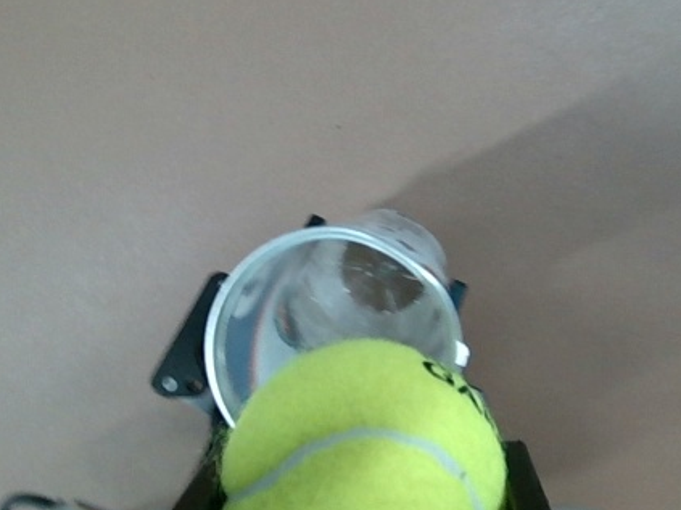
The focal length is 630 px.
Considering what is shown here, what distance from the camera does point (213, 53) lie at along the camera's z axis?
0.382 m

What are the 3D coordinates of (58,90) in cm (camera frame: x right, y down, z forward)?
(-17.4, -10.2, 40.4)

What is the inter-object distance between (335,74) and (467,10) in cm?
8.6

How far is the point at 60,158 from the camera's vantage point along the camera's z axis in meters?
0.413

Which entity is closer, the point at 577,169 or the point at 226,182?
the point at 577,169

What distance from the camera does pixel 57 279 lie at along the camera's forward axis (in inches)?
17.00

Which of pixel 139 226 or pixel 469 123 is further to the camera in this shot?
pixel 139 226

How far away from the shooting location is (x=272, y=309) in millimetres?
249

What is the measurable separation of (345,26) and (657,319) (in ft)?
0.849

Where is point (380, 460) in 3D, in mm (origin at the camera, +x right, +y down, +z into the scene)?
(8, 38, 115)

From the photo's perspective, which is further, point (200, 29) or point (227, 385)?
point (200, 29)

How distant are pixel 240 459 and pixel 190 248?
0.966ft

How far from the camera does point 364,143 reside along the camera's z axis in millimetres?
376

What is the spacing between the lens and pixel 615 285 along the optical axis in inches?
14.36

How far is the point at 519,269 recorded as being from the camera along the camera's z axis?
37.4cm

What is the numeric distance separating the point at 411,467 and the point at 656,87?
31.1cm

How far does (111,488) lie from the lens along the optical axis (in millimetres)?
458

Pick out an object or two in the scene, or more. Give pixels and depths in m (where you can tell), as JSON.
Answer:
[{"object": "clear plastic tube", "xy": [351, 287]}, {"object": "yellow tennis ball", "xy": [364, 480], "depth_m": 0.115}]
